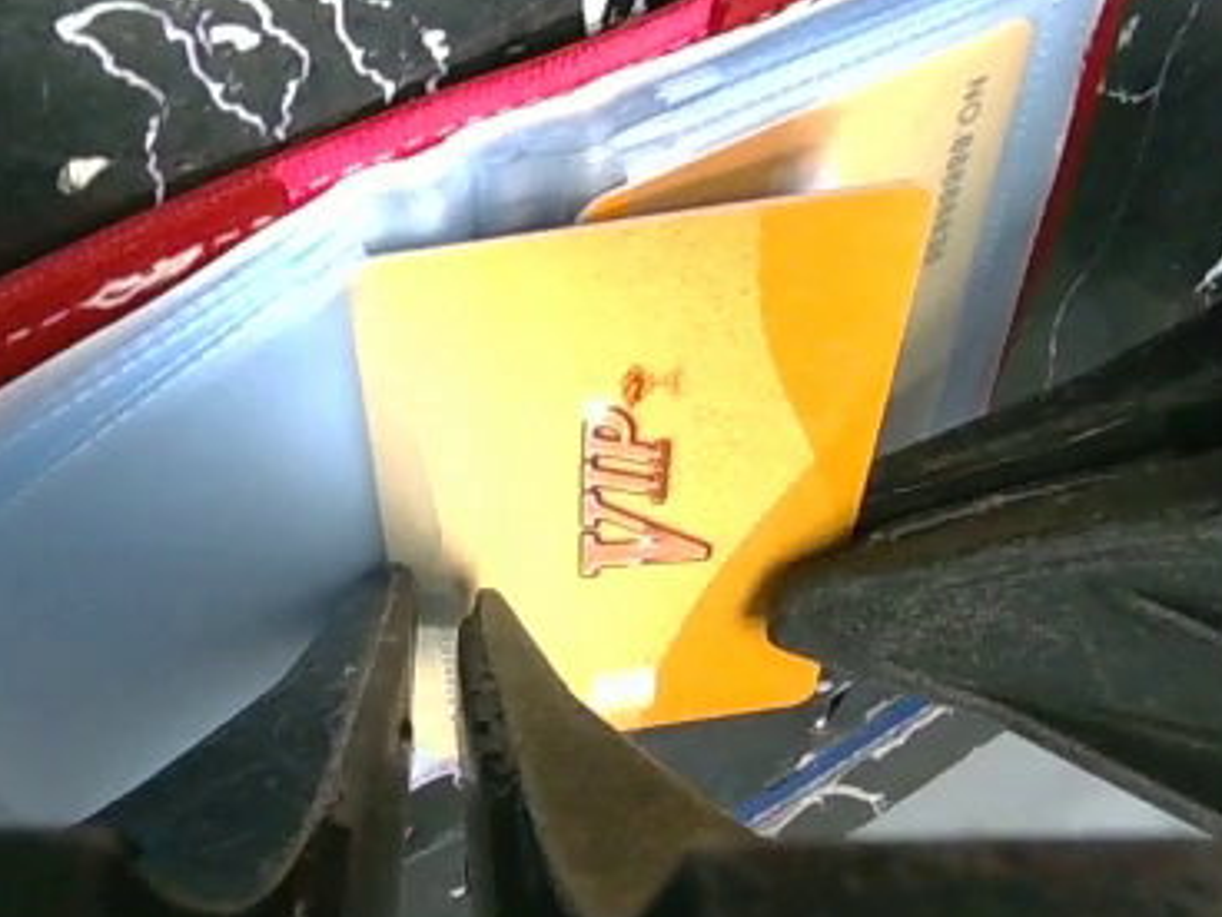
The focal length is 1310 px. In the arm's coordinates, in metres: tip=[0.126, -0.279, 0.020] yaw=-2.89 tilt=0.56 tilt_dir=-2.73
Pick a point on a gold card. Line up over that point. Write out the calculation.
Gold card: pixel (625, 413)
Going straight down, the gripper lands at: (400, 564)
Error right in the image: about 0.019 m
Error up in the image: about 0.027 m
Image right, in the arm's axes = (cos(yaw), sin(yaw)) = (cos(-2.89), sin(-2.89)) = (-0.969, -0.249)
Image up, in the arm's axes = (-sin(yaw), cos(yaw)) = (0.249, -0.969)
Move = error right * image right + error up * image up = 0.019 * (-0.969, -0.249) + 0.027 * (0.249, -0.969) = (-0.012, -0.031) m
Target = tip + move = (0.126, -0.279) + (-0.012, -0.031) = (0.114, -0.310) m
Distance to move = sqrt((-0.012)^2 + (-0.031)^2) = 0.033 m
Already lined up (within 0.02 m)? 0.033 >= 0.02, so no
